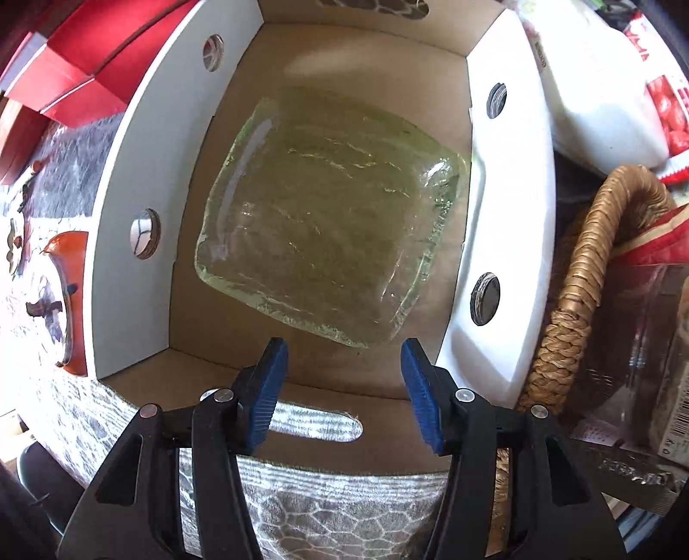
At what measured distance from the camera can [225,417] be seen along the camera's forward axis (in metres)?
0.06

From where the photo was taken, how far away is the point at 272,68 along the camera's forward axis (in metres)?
0.16

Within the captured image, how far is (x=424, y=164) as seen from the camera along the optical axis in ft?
0.53

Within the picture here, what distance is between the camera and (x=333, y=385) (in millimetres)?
173

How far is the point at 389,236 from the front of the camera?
0.546 ft

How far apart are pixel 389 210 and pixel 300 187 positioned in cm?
5.8

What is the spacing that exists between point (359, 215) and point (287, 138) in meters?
0.07

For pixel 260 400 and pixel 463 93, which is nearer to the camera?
pixel 260 400

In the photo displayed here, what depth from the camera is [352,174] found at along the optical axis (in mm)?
163

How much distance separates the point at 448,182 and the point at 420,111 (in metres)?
0.06

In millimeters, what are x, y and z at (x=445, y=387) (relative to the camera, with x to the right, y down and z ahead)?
(33, 35, 76)

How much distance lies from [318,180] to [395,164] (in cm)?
5.2

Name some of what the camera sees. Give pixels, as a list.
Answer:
- square green glass dish (332,216)
- wicker basket (581,280)
- open cardboard box (129,207)

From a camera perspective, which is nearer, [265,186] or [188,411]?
[188,411]

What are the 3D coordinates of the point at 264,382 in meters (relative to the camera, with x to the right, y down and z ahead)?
(-0.025, 0.033, 0.077)

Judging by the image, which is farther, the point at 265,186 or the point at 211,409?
the point at 265,186

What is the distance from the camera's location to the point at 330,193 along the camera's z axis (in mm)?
162

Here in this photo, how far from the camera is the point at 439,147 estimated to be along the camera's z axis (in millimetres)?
161
